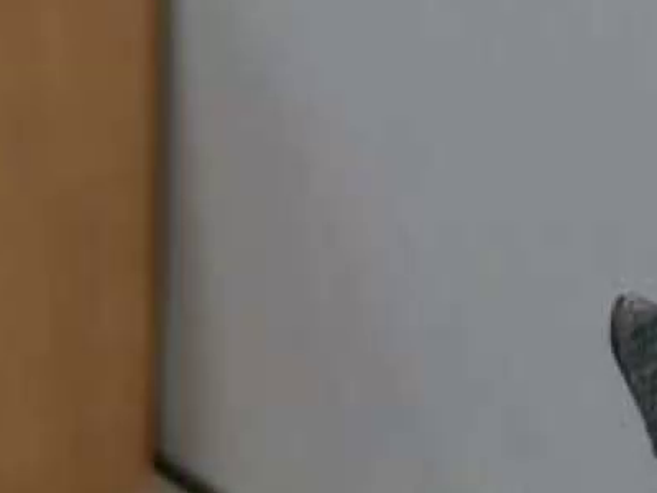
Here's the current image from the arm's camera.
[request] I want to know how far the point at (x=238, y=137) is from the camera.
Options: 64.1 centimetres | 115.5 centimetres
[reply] 64.1 centimetres
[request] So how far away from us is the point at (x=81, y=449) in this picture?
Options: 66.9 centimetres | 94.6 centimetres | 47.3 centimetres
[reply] 66.9 centimetres
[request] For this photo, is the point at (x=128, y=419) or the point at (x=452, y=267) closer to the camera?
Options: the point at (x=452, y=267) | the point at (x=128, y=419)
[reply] the point at (x=452, y=267)
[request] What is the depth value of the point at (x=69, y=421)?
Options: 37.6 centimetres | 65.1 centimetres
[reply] 65.1 centimetres
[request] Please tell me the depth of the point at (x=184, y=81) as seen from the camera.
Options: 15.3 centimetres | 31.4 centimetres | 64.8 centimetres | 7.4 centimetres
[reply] 64.8 centimetres
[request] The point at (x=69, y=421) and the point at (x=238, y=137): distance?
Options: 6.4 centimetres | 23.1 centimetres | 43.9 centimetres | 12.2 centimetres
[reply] 23.1 centimetres
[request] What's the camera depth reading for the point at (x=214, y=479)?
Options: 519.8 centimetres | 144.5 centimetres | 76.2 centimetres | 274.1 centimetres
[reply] 76.2 centimetres
